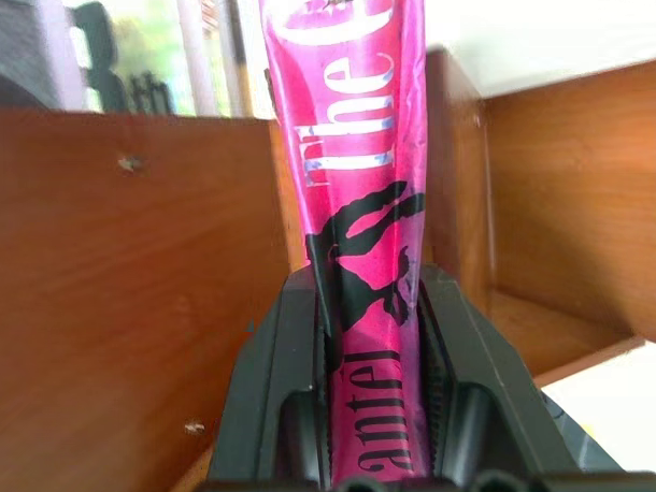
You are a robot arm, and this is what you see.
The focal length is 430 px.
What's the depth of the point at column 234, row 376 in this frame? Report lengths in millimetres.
About 63 millimetres

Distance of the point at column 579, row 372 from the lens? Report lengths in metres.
About 0.253 metres

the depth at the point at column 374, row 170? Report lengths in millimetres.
About 67 millimetres

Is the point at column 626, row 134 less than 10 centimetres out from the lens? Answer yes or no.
No

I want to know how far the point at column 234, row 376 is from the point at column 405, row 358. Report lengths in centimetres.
About 2.8 centimetres

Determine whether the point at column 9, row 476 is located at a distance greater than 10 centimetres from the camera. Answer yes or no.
Yes

